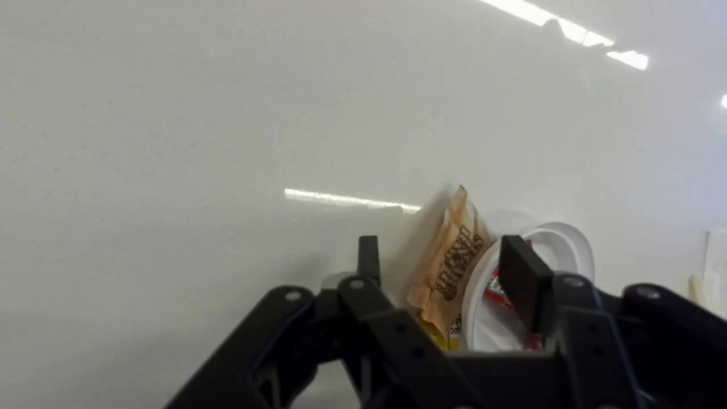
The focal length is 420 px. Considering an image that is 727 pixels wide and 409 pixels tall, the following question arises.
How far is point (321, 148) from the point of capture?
168 millimetres

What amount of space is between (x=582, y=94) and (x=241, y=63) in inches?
7.19

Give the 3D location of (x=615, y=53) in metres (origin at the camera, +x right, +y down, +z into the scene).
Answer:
(0.142, -0.088, 0.238)

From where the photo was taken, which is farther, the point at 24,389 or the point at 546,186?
the point at 546,186

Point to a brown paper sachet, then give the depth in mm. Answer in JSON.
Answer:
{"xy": [455, 264], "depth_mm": 190}

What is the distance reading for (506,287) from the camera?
6.31 inches

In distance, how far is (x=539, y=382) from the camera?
0.087m

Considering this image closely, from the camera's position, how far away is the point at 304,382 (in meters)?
0.117

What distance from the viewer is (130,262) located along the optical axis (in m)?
0.143

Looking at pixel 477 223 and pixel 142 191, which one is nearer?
pixel 142 191

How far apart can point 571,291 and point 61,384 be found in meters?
0.165

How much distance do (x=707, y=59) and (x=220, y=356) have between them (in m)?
0.345

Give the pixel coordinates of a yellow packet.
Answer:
(435, 333)

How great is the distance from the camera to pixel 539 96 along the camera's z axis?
0.216m

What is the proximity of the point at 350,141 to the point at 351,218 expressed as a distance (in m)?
0.032

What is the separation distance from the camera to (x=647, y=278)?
283 mm

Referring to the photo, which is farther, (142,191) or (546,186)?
(546,186)

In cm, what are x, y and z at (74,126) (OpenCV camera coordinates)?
(-9.3, -2.6, 13.2)

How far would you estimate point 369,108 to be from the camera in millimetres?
175
